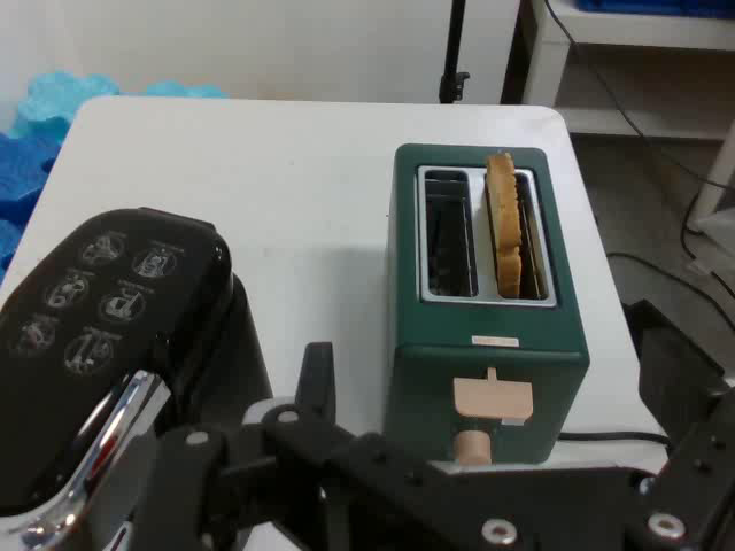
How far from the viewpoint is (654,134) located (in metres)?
1.482

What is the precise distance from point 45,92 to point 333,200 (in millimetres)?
475

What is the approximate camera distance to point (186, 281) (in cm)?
37.2

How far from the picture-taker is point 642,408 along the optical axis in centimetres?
60.2

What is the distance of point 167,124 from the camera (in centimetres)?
83.8

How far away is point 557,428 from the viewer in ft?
1.658

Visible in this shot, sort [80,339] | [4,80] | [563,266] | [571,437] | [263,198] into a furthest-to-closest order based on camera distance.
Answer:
[4,80] > [263,198] > [571,437] > [563,266] > [80,339]

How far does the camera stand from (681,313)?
136.9 cm

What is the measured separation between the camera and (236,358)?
0.423 metres

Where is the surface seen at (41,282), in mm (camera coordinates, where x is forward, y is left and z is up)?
(366, 170, -4)

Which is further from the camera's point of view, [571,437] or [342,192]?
[342,192]

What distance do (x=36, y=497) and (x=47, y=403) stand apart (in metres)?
0.044

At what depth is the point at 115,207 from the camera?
0.745 metres

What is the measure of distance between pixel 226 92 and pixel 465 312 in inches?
40.06

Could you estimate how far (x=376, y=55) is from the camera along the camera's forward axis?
1.304 meters

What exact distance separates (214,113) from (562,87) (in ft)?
3.192

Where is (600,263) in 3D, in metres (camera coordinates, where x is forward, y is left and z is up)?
(0.710, -0.236, 0.011)

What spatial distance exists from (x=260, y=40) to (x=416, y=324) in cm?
96.0

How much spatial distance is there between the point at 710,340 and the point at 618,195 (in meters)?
0.413

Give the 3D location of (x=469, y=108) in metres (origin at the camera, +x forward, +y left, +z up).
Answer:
(0.880, -0.127, 0.210)

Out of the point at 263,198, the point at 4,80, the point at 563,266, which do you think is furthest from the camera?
the point at 4,80

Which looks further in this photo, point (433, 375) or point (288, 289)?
point (288, 289)
